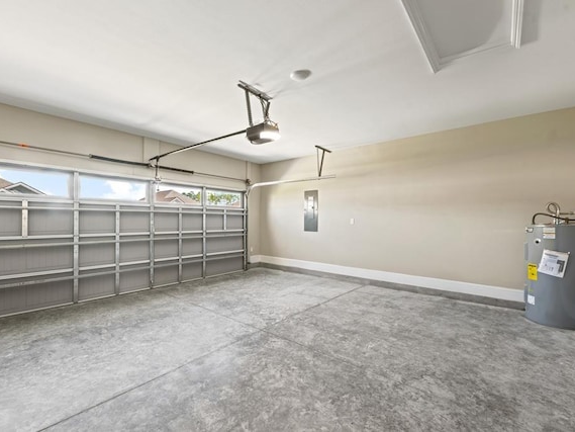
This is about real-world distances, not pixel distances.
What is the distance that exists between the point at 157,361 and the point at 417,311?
3653mm

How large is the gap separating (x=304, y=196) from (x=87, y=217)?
15.5ft

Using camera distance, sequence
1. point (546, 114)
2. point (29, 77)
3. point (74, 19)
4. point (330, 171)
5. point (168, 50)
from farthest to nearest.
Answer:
point (330, 171) > point (546, 114) > point (29, 77) > point (168, 50) > point (74, 19)

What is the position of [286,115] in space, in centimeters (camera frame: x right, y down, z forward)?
(-3, -161, 436)

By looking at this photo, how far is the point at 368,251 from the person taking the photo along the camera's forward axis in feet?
19.8

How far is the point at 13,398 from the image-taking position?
207cm

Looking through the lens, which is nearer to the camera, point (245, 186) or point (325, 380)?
point (325, 380)

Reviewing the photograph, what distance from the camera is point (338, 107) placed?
4065mm

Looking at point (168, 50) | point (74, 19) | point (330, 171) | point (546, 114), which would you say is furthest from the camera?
point (330, 171)

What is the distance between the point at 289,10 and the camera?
84.4 inches

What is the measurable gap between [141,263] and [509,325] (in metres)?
6.15

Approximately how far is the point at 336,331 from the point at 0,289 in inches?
188

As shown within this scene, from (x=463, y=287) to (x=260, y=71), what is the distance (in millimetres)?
4822

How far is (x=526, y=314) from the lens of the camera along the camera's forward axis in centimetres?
394

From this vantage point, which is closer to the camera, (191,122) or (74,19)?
(74,19)

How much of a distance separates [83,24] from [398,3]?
2.60m

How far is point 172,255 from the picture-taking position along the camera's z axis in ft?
19.4

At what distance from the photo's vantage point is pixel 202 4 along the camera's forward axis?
2088 millimetres

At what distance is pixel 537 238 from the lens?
12.5ft

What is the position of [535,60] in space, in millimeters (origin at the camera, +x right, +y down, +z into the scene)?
(2555, -1609, 2874)

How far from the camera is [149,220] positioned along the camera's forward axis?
5520 millimetres

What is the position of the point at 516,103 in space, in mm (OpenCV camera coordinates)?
(3276, -1605, 3971)

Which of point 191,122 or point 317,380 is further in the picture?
point 191,122
